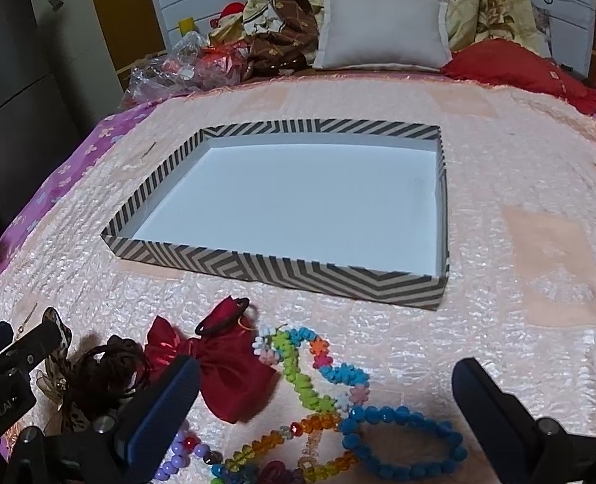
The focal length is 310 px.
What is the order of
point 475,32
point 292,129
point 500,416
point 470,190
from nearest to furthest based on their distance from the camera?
point 500,416, point 470,190, point 292,129, point 475,32

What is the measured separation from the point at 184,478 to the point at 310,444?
87mm

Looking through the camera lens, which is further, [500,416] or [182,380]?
[182,380]

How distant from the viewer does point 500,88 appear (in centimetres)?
46.1

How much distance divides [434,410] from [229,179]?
1.063ft

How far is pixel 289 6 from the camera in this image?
0.779 m

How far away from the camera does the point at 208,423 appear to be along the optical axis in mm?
171

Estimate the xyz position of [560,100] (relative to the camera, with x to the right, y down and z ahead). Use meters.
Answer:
(0.502, -0.299, 0.396)

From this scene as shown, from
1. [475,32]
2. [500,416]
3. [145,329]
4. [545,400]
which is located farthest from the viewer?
[475,32]

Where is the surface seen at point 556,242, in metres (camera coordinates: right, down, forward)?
(0.238, -0.006, 0.214)

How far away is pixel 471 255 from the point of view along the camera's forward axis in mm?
224

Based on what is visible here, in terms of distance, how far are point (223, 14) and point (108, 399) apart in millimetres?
1242

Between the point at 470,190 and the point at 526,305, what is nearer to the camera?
the point at 526,305

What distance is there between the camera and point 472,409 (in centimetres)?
7.8

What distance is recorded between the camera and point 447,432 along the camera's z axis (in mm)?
135

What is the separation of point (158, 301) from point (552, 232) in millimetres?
376

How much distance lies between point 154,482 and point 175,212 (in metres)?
0.280

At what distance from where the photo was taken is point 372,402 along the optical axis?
6.42 inches

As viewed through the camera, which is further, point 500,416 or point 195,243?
point 195,243

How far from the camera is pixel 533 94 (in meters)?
0.419

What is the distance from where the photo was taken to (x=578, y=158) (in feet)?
0.991

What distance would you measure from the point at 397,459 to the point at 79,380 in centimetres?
23.1

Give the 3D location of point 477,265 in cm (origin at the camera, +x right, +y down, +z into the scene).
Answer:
(14.3, 1.6, 21.6)
